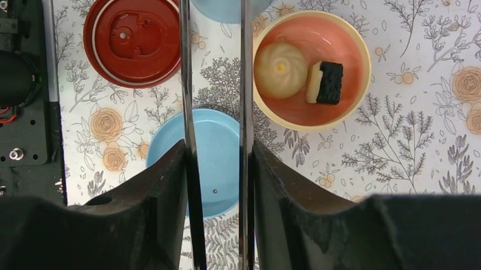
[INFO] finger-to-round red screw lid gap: 24.3 centimetres
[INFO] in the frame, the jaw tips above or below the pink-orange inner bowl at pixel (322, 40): Below
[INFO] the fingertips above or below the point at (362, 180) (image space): Above
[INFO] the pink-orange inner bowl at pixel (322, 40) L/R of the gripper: Right
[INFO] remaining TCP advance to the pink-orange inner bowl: 17.6 centimetres
